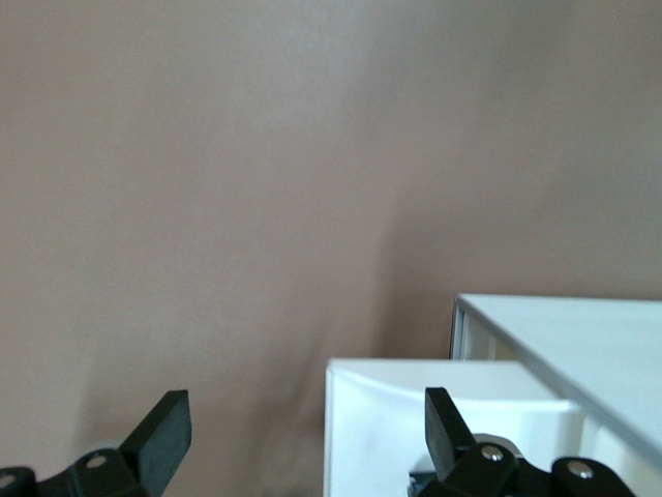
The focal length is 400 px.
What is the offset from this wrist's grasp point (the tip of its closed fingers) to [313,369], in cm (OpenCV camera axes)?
(-1.0, 6.9, 27.0)

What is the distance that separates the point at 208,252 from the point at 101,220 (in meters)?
0.111

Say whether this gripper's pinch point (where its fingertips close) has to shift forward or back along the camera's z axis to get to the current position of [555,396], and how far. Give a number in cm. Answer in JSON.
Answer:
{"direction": "forward", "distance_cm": 6.9}

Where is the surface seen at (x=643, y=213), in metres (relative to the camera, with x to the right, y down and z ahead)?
(0.327, -0.038, 0.417)

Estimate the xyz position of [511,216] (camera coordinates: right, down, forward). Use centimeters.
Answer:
(18.5, -3.4, 41.3)

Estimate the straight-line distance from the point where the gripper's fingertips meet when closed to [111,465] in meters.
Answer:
0.077

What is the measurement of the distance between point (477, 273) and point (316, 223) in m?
0.178

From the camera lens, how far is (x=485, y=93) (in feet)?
1.291

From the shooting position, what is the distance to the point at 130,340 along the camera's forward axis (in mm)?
423

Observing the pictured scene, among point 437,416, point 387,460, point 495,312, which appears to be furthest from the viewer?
point 495,312

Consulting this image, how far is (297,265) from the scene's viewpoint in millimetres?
416

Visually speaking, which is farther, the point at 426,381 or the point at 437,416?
the point at 426,381

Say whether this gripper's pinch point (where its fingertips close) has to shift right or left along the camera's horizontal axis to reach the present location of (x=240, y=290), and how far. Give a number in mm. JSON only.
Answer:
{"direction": "left", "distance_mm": 86}

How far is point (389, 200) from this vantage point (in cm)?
40.7

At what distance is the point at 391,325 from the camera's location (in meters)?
0.429

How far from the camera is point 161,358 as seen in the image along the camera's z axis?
42.7 centimetres

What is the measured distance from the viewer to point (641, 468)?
0.217 metres

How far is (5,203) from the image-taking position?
0.396m

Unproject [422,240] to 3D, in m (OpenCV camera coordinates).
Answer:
(0.092, -0.010, 0.415)

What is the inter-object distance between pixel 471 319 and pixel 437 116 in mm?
201

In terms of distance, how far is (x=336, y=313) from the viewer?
1.395 ft

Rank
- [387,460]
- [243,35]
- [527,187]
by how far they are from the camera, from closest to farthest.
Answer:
1. [387,460]
2. [243,35]
3. [527,187]

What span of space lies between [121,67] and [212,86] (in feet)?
0.288

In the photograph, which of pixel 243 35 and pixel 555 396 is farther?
pixel 243 35

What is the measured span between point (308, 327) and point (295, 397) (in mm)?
81

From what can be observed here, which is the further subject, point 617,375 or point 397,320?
point 397,320

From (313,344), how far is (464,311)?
160 mm
